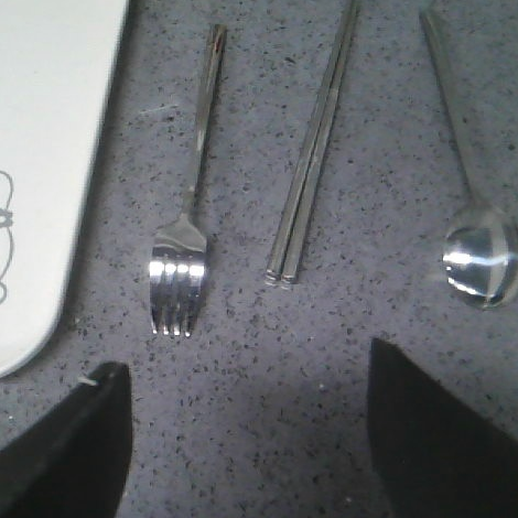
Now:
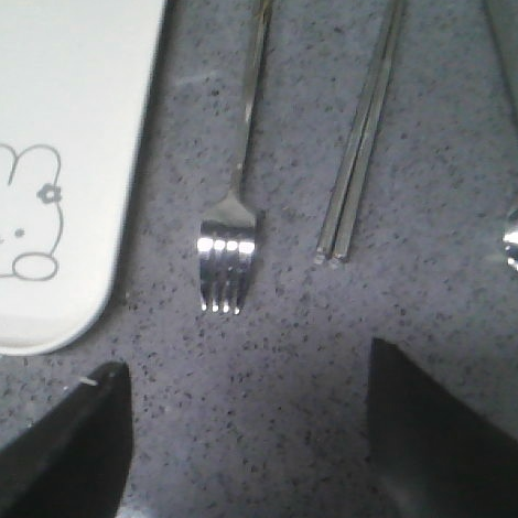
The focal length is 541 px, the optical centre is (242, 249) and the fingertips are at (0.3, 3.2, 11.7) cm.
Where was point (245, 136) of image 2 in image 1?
[198, 161]
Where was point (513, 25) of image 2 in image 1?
[452, 56]
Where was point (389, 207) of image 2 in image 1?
[336, 229]
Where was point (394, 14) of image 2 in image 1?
[342, 45]
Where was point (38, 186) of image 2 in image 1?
out of view
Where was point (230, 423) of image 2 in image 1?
[179, 448]
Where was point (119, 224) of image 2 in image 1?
[71, 248]
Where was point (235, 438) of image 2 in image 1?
[183, 463]
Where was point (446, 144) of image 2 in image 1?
[390, 169]
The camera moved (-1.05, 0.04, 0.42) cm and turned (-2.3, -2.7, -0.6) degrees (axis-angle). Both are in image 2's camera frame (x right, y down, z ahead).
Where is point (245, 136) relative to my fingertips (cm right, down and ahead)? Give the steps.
In image 1: (198, 161)
Lens distortion: small
Corrected for the turn = (198, 161) rotated by (2.3, 2.7, 0.6) degrees = (224, 138)
Shift in x = 224 - 245 = -21 px
Pixels from centre = 224 - 242 = -18 px
Depth = (focal length * move right - pixels from centre * move ahead) / shift = (541 * (-1.05) - (-18) * 0.42) / (-21) = (-568.05 - (-7.56)) / (-21) = -560.49 / (-21) = 26.7 cm
Right of the camera = (x - centre x) * depth / focal length = (245 - 242) * 26.7 / 541 = 0.1 cm
Down from the camera = (y - centre y) * depth / focal length = (136 - 249) * 26.7 / 541 = -5.6 cm
From the fingertips = (right, down, depth) - fingertips = (0.1, -5.6, 26.7) - (0.3, 3.2, 11.7) = (-0.2, -8.8, 15.0) cm
If I closed now, would that point be between the fingertips? no
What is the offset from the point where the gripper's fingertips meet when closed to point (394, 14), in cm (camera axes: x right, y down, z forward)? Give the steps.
In image 1: (342, 45)
Lens distortion: small
Corrected for the turn = (342, 45) rotated by (2.3, 2.7, 0.6) degrees = (373, 19)
Shift in x = 373 - 394 = -21 px
Pixels from centre = 373 - 242 = 131 px
Depth = (focal length * move right - pixels from centre * move ahead) / shift = (541 * (-1.05) - 131 * 0.42) / (-21) = (-568.05 - 55.02) / (-21) = -623.07 / (-21) = 29.7 cm
Right of the camera ≈ 8.2 cm
Down from the camera ≈ -12.7 cm
From the fingertips = (right, down, depth) - fingertips = (8.2, -12.7, 29.7) - (0.3, 3.2, 11.7) = (7.9, -15.9, 18.0) cm
If I closed now, would that point be between the fingertips? no
